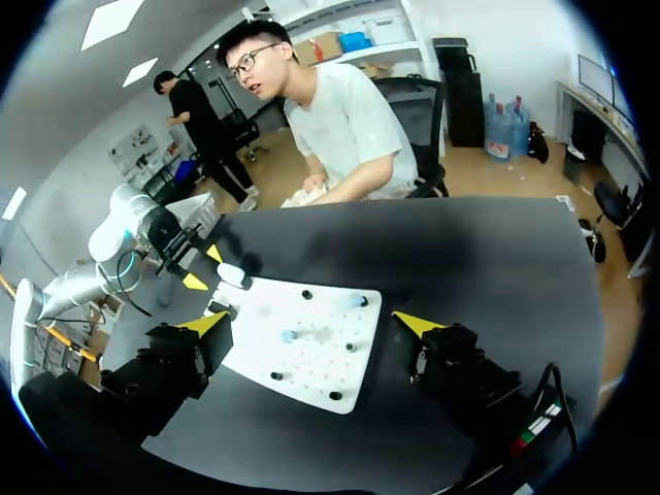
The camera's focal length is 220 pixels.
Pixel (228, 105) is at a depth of 401 centimetres.
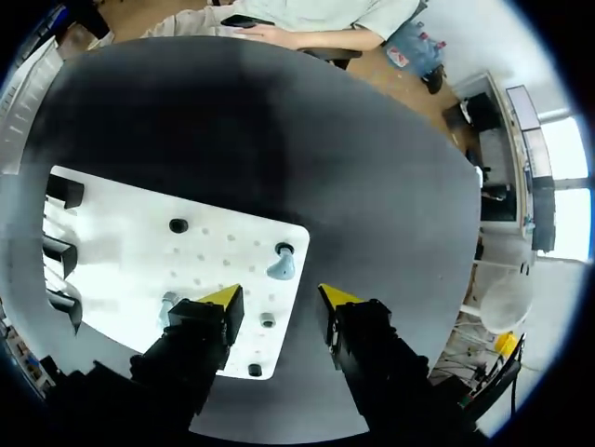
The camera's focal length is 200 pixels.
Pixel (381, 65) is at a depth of 111 centimetres.
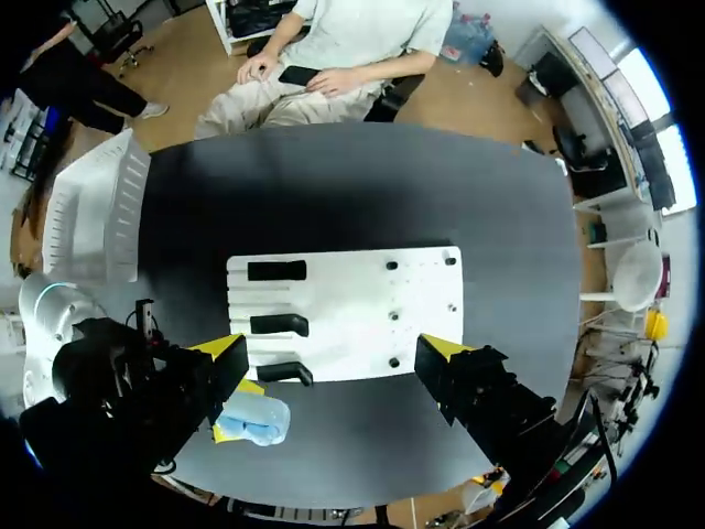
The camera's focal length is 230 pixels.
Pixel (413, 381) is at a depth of 27 centimetres.
